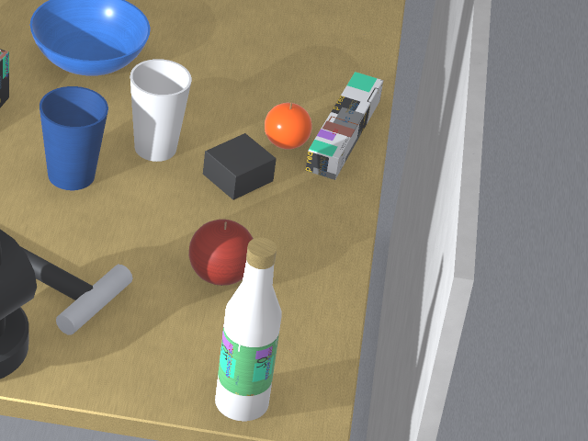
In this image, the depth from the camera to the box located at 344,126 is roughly 2.35 m.
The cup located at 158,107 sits 2.25 m from the camera.
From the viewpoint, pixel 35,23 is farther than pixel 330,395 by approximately 0.40 m.
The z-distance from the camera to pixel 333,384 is 2.05 m.
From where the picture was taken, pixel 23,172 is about 2.27 m away.
